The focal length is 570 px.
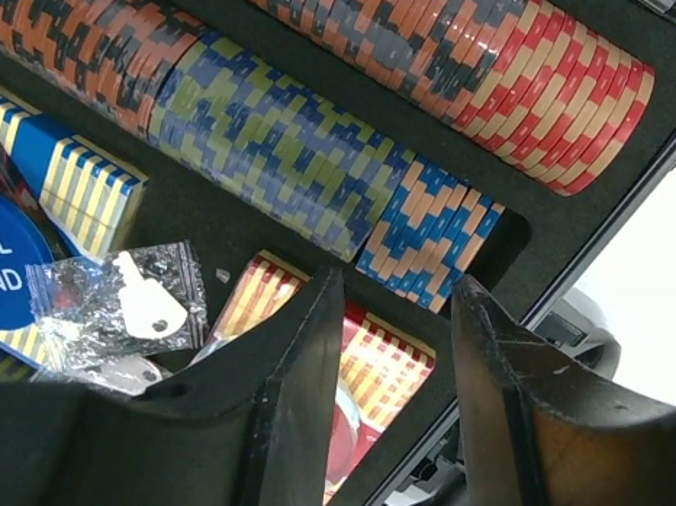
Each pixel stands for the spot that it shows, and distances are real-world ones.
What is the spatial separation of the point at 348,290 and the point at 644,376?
0.136 m

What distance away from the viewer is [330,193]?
0.492 feet

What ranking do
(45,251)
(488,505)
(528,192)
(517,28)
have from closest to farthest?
(488,505)
(517,28)
(528,192)
(45,251)

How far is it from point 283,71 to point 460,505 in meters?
0.198

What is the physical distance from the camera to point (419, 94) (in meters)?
0.139

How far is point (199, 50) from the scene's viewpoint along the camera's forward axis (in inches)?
5.90

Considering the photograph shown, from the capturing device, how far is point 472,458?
109 mm

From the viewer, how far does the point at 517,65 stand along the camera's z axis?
0.125 meters

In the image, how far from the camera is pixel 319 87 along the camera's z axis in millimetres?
155

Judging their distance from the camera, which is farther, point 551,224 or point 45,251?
point 45,251

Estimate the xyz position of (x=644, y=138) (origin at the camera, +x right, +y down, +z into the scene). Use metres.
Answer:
(0.079, -0.029, 0.138)

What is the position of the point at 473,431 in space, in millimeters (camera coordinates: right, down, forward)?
(25, 33, 106)

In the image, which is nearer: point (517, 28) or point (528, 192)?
point (517, 28)

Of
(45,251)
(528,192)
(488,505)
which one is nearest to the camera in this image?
(488,505)

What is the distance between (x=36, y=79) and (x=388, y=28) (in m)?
0.113

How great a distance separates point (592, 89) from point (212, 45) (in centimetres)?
9.8

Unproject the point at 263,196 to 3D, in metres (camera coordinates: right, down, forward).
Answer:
(-0.020, -0.016, 0.156)

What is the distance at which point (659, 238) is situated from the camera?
0.654 ft

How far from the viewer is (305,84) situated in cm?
15.5

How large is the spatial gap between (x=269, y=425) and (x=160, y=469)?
0.98 inches

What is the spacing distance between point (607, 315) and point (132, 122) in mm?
184

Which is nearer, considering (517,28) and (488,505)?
(488,505)

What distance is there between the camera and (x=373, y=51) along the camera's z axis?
134mm
